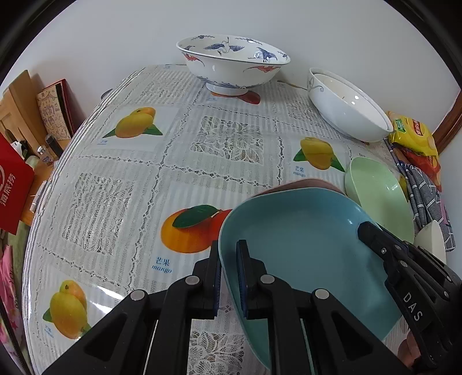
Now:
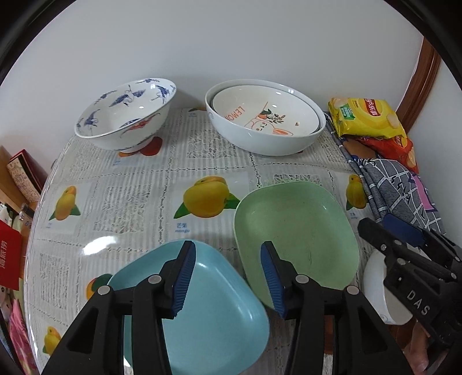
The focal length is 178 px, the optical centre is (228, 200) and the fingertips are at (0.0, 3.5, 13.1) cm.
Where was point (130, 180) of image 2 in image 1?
[233, 117]
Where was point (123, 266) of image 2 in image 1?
[233, 197]
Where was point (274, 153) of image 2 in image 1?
[357, 135]
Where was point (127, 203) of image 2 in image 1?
[236, 135]
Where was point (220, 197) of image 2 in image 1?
[328, 155]
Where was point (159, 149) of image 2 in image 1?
[259, 101]
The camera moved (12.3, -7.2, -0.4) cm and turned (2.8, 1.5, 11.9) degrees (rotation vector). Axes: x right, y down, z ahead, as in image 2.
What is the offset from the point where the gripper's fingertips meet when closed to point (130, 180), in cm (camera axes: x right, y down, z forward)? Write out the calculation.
In image 1: (233, 117)
Lens distortion: too large to triangulate
Depth by eye ≈ 23.3 cm
Right of the camera ≈ -14.4 cm
Down from the camera ≈ -3.0 cm
Offset = (right, down, depth) − fingertips = (-14.4, -3.0, 23.3) − (0.0, 3.5, 13.1) = (-14.4, -6.5, 10.2) cm
Between the fingers? no
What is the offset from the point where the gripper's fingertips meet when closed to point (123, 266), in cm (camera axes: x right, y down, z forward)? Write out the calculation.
In image 1: (233, 197)
Lens distortion: too large to triangulate
Depth by eye ≈ 17.2 cm
Right of the camera ≈ -12.3 cm
Down from the camera ≈ 7.7 cm
Offset = (right, down, depth) − fingertips = (-12.3, 7.7, 17.2) − (0.0, 3.5, 13.1) = (-12.3, 4.2, 4.1) cm
Between the fingers? no
